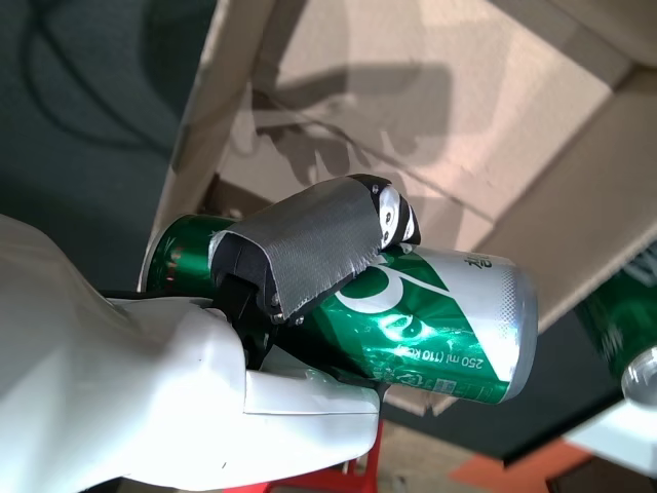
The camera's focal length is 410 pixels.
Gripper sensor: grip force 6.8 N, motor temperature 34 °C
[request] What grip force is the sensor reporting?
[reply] The grip force is 6.8 N.
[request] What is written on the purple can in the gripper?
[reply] The can is green and silver, not purple; its text includes "250 ml".
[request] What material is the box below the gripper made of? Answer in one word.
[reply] Cardboard
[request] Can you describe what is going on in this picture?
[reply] A white robotic gripper with a dark grey, tape-like covering on its finger is holding a green and silver drink can over an open cardboard box. Another green can is partly visible at the right edge. The gripper casts a shadow inside the box.
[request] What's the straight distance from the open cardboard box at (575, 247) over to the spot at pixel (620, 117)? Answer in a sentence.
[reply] In the real scene, the open cardboard box at (575, 247) and the spot at pixel (620, 117) are separated by 8.1 cm, point to point.
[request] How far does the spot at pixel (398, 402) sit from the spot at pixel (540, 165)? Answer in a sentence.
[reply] The spot at pixel (398, 402) lies at a distance from the spot at pixel (540, 165) of about 17.5 cm.
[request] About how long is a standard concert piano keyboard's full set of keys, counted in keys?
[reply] 88 keys
